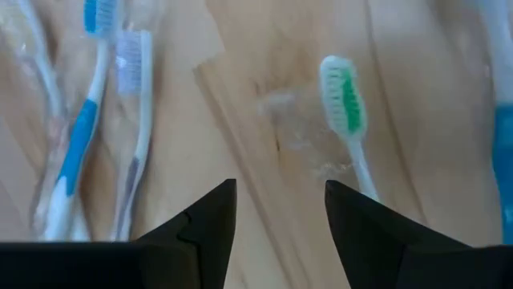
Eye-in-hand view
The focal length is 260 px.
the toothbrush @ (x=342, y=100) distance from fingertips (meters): 0.043
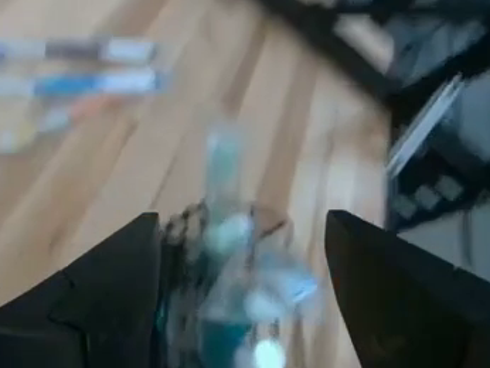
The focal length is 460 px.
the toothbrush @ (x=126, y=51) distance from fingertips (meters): 0.357
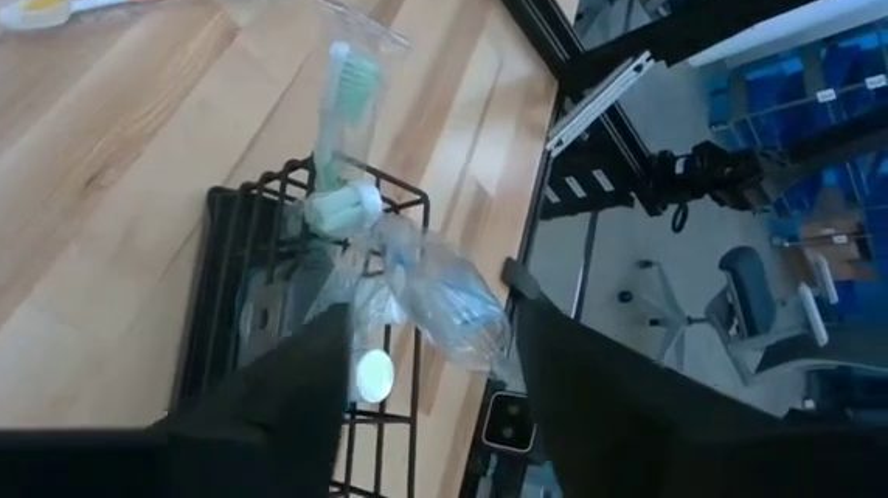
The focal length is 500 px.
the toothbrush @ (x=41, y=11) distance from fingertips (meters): 0.242
